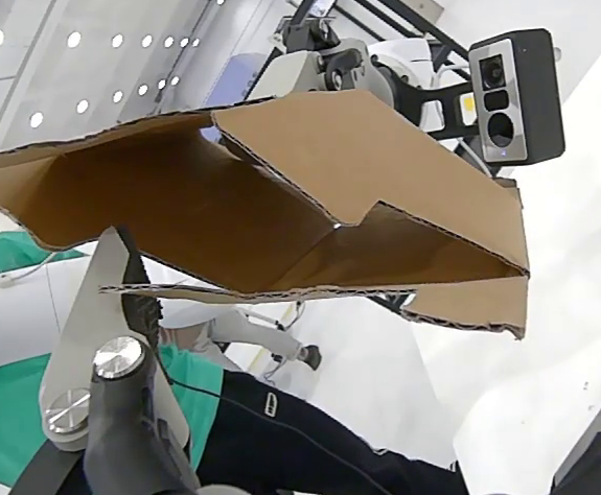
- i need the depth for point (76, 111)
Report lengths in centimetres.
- Around 596.4 centimetres.
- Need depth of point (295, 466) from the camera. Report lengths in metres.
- Looks like 0.940 metres.
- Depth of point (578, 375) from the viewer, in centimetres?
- Its depth is about 43.4 centimetres.
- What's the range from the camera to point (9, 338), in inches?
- Around 20.9 inches.
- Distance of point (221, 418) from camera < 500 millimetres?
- No
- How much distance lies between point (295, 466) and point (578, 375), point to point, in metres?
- That's roughly 0.634 metres.
